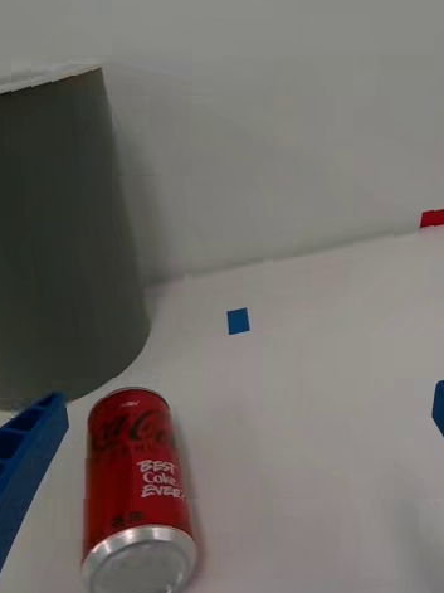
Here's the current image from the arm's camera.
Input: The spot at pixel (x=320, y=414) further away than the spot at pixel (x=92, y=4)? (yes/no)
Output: no
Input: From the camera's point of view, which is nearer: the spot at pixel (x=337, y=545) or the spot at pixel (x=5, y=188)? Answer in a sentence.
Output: Of the spot at pixel (x=337, y=545) and the spot at pixel (x=5, y=188), the lower depth value goes to the spot at pixel (x=337, y=545).
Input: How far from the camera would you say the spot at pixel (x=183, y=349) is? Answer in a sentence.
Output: The spot at pixel (x=183, y=349) lies at roughly 43.1 centimeters from the camera.
